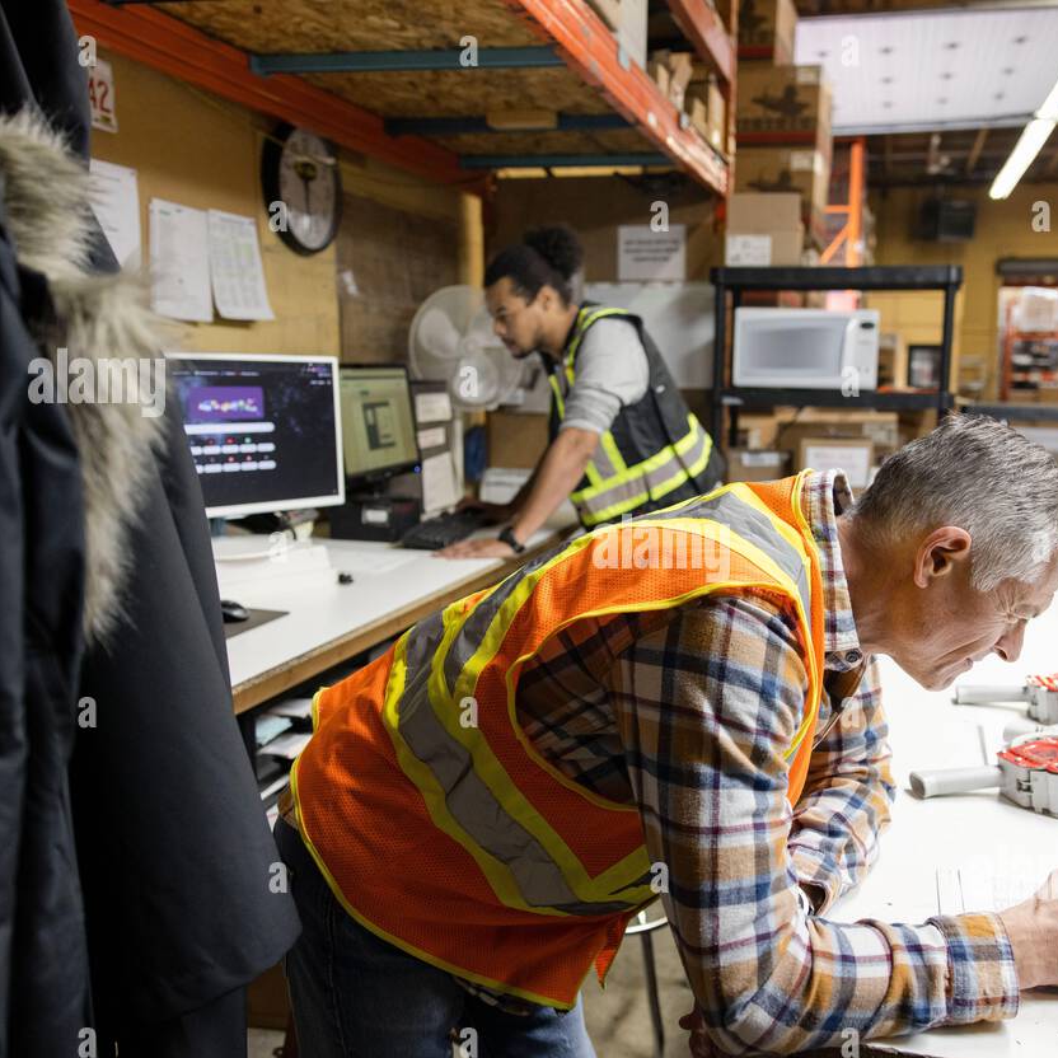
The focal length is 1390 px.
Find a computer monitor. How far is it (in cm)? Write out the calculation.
Pixel: (260, 430)
Edge pixels: (169, 356), (345, 500)
Size in the image = sqrt((345 - 169)^2 + (500 - 356)^2) = 227 px
Real size: about 42.4 cm
Depth = focal length * real size / size in the image = 1390 * 42.4 / 227 = 259.6 cm
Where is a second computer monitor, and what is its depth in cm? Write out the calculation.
Pixel: (378, 420)
Edge pixels: (374, 368), (380, 472)
Size in the image = sqrt((380 - 374)^2 + (472 - 368)^2) = 104 px
Real size: about 23.8 cm
Depth = focal length * real size / size in the image = 1390 * 23.8 / 104 = 318.1 cm
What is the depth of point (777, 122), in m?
4.228
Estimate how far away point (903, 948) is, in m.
1.253
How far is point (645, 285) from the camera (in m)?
3.976
